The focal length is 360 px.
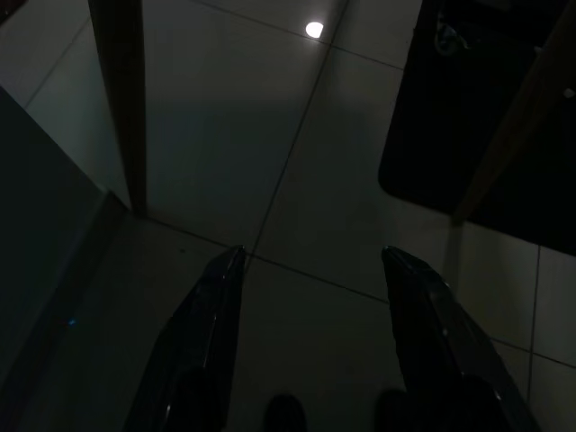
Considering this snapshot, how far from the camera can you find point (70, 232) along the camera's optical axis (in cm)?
57.0

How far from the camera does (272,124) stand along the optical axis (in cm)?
82.3

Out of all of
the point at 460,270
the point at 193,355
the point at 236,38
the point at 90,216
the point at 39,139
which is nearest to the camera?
the point at 193,355

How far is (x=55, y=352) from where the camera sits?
24.27 inches

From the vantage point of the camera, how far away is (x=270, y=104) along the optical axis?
840 millimetres

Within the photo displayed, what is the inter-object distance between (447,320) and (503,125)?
0.583 m

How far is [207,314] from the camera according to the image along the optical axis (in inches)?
3.04

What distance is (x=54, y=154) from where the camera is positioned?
0.482m

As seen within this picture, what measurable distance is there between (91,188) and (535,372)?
0.872m

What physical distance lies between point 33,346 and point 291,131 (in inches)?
24.64

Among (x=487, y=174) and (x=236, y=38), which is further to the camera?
(x=236, y=38)

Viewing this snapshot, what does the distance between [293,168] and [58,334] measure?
541mm

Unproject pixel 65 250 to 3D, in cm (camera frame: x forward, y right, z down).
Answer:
(57.1, -35.5, 5.5)

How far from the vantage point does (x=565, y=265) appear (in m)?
0.757

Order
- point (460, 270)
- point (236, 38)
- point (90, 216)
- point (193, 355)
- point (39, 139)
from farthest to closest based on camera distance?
point (236, 38), point (460, 270), point (90, 216), point (39, 139), point (193, 355)

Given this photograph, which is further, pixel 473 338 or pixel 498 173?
pixel 498 173

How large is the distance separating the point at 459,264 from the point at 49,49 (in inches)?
40.73

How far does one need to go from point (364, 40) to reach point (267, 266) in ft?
2.074

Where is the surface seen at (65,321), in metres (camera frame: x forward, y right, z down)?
(0.620, -0.387, 0.184)

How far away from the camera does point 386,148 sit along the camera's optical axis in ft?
2.697

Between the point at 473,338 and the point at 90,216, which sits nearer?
the point at 473,338

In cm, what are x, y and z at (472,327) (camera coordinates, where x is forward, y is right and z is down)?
(7.5, 3.9, 2.3)

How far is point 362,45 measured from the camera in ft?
2.995
